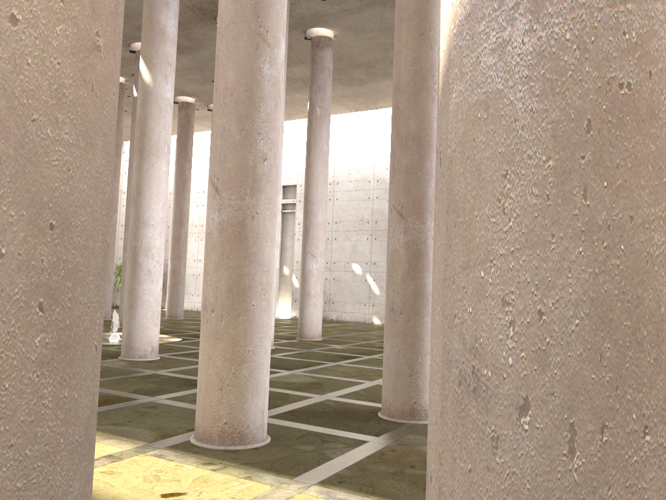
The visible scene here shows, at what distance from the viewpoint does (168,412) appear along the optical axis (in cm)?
767

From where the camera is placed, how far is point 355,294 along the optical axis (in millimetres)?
29623

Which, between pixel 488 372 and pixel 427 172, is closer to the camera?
pixel 488 372

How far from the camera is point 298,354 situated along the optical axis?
48.7ft

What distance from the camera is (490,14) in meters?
1.69

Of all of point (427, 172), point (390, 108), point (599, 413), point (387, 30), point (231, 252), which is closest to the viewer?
point (599, 413)

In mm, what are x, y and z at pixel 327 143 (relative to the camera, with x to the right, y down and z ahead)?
(-188, -3609, 19575)

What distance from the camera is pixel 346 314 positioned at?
29773mm

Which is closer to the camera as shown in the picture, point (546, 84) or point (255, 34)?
point (546, 84)

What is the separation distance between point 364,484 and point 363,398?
4.11 meters

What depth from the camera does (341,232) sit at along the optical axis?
99.5ft

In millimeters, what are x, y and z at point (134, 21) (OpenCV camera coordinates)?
(-6728, -7766, 19594)

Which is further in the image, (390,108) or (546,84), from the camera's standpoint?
(390,108)

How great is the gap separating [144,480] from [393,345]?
3.80 meters

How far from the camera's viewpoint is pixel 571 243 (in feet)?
4.99

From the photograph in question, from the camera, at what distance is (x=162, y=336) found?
59.3ft

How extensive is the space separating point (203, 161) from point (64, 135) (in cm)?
3462

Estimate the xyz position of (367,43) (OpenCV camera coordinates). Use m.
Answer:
(1.24, -7.38, 20.61)

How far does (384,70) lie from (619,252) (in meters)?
22.8

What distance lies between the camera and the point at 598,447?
4.83 feet

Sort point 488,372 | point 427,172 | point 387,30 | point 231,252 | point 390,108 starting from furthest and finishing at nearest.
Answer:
1. point 390,108
2. point 387,30
3. point 427,172
4. point 231,252
5. point 488,372

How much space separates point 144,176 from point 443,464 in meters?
12.2

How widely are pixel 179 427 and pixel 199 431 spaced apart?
79 cm
